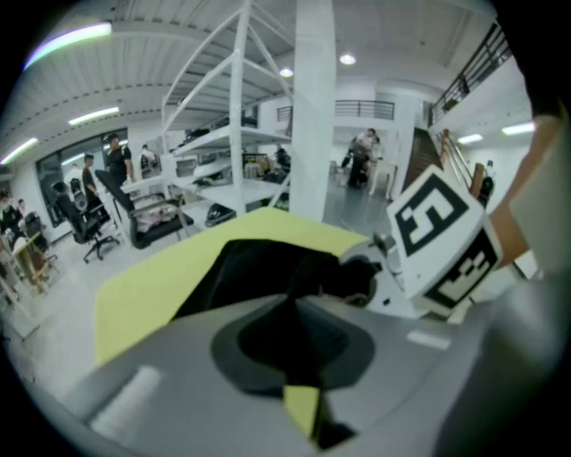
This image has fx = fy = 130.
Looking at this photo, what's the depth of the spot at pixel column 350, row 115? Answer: Roughly 4394 mm from the viewpoint.
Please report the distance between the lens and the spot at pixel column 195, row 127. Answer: 1524 mm or so.
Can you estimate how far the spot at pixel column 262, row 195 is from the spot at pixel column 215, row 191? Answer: They're about 426 mm apart.
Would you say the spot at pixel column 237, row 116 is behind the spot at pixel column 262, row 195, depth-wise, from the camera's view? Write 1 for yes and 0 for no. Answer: 0
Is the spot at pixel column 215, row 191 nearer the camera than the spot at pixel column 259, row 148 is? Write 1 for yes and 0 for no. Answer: 1
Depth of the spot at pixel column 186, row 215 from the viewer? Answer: Estimated at 1037 mm.
